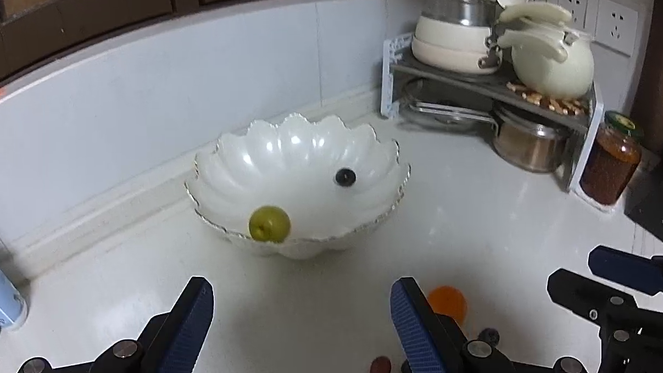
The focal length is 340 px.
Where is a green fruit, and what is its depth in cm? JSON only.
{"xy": [270, 222], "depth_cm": 37.6}
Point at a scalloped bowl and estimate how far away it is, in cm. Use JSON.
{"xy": [285, 166], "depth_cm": 52.8}
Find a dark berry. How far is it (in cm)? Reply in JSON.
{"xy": [346, 178], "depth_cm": 47.0}
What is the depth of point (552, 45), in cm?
33.7
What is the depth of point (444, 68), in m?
0.516
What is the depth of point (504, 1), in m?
0.430
